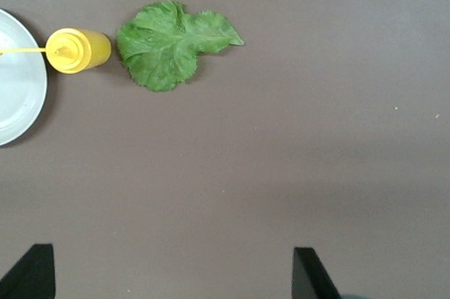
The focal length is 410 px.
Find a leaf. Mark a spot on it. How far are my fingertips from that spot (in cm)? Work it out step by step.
Where the fingertips would meet: pixel (177, 256), depth ≈ 16.4 cm
Leaf: pixel (160, 43), depth ≈ 55.2 cm
Ahead = object depth - fingertip depth = 55.2 - 16.4 = 38.8 cm
Right of the fingertips ≈ -4.8 cm
Down from the fingertips ≈ -14.7 cm
Straight-line distance = sqrt(ahead^2 + right^2 + down^2) = sqrt(38.8^2 + (-4.8)^2 + (-14.7)^2) = 41.8 cm
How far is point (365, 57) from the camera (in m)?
0.584
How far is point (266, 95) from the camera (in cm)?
58.7
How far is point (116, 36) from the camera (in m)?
0.565
